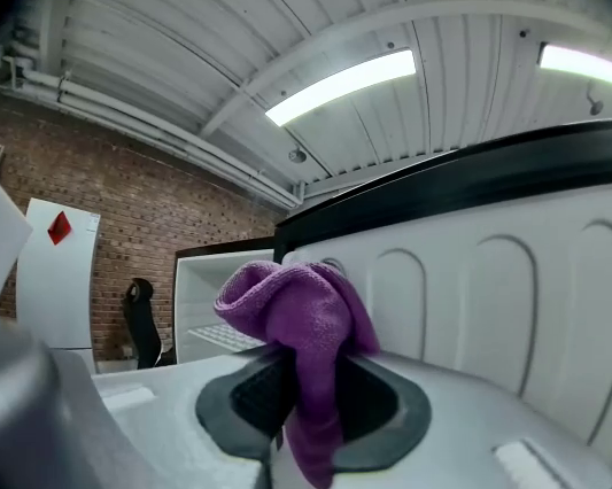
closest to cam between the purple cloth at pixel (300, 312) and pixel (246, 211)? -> the purple cloth at pixel (300, 312)
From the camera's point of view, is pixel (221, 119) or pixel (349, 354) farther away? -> pixel (221, 119)
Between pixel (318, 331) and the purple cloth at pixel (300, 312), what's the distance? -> 0.014 m
